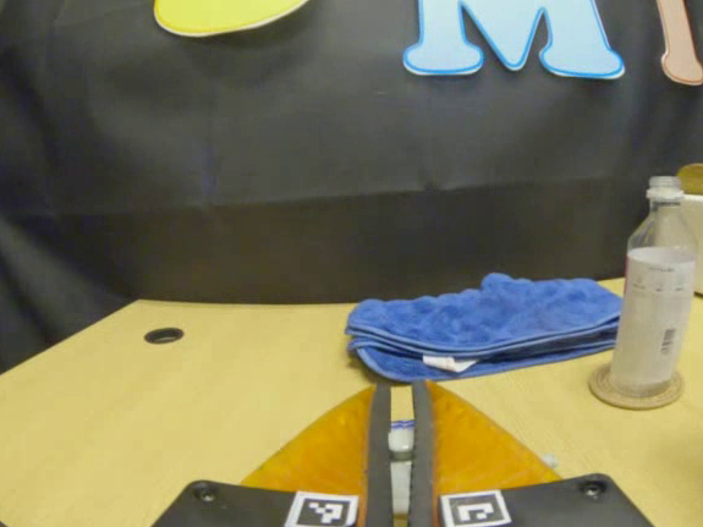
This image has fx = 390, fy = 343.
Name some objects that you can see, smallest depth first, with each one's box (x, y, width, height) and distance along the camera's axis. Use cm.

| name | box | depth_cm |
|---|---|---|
| clear plastic bottle | [609, 176, 88, 220] | 24.7 |
| blue towel | [347, 274, 274, 107] | 41.5 |

